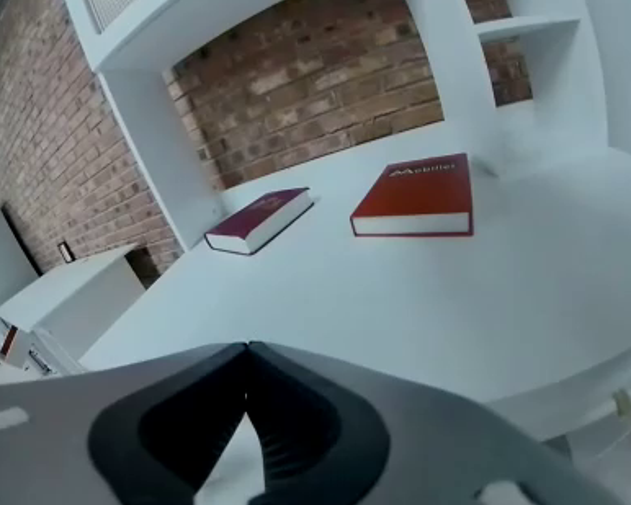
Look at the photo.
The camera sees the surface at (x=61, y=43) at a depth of 435 mm.
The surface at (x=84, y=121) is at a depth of 644 mm.
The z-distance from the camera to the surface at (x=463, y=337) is 215 mm.
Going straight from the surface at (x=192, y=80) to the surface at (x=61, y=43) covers 733 mm.
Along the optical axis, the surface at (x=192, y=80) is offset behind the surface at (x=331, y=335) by 320 mm.
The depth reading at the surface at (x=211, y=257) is 496 mm.
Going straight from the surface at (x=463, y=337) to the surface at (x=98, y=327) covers 1100 mm.
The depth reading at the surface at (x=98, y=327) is 713 mm.
